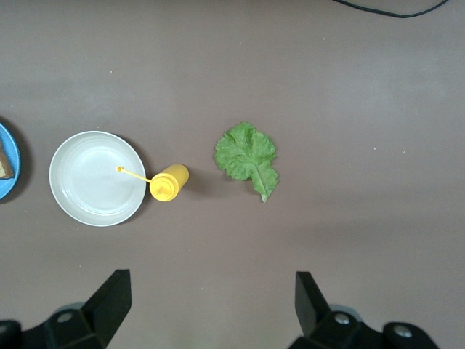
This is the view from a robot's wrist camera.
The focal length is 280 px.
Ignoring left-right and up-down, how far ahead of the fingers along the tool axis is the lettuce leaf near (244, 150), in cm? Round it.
About 42 cm.
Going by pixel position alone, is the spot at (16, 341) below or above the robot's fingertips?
Below.
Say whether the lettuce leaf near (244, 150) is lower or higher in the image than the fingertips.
Higher.
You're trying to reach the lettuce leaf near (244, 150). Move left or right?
Right.
